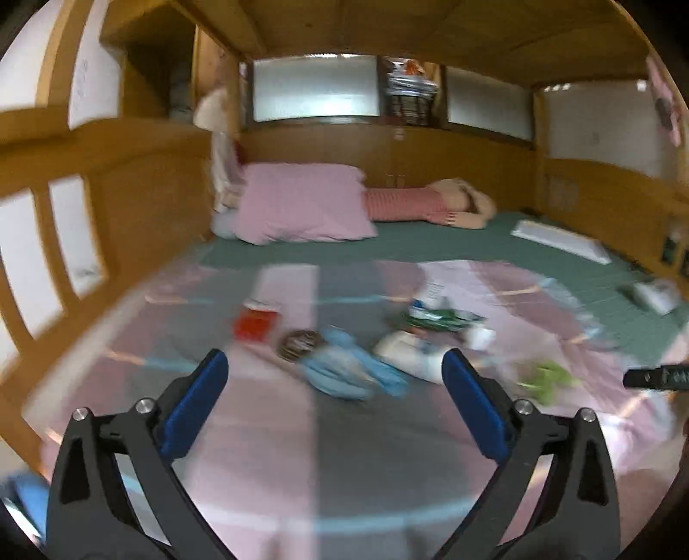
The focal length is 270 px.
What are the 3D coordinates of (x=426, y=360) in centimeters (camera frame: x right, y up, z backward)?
(11.2, -10.1, -29.8)

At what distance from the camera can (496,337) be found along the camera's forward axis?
380 millimetres

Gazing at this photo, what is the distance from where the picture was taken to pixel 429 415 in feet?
0.874

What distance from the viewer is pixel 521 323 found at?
0.379 m

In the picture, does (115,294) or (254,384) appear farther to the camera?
(115,294)

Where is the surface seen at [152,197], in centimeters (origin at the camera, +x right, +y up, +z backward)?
(-50.9, 22.5, -58.9)

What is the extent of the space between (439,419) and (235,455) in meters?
0.233

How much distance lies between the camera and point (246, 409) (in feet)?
0.927

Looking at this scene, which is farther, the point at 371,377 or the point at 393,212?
the point at 393,212

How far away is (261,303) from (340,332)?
0.151 metres

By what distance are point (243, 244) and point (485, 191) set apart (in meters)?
1.429

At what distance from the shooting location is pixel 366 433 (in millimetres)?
253

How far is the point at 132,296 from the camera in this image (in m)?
0.499

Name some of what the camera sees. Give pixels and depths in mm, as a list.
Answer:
- green wrapper (439, 319): 374 mm
- round brown lid (297, 343): 403 mm
- pink pillow (301, 207): 896 mm
- striped doll (413, 202): 1085 mm
- red packet (255, 324): 409 mm
- white paper cup (409, 351): 314 mm

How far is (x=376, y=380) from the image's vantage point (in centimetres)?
32.0

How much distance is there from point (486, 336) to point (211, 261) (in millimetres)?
731

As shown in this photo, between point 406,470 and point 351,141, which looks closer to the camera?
point 406,470

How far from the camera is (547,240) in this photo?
2.896 feet
